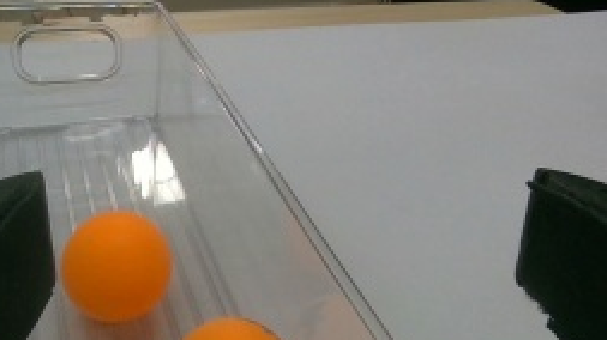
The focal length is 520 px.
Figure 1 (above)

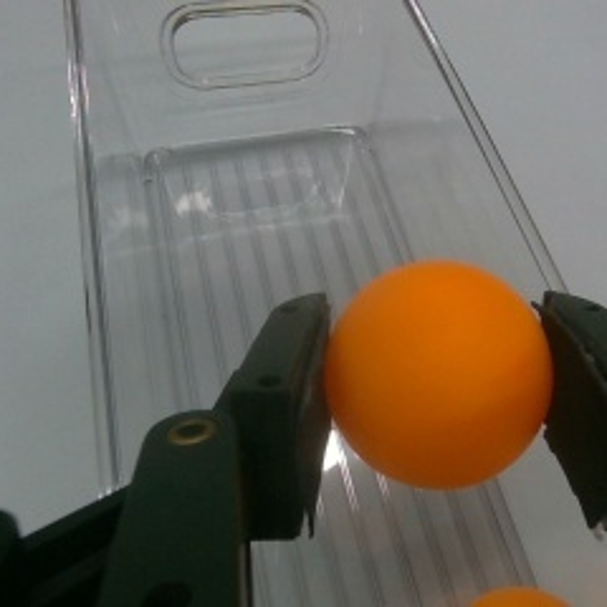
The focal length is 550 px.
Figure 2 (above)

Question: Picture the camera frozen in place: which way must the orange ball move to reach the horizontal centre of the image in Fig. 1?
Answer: Right

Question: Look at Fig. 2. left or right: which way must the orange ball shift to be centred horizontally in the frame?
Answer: Left

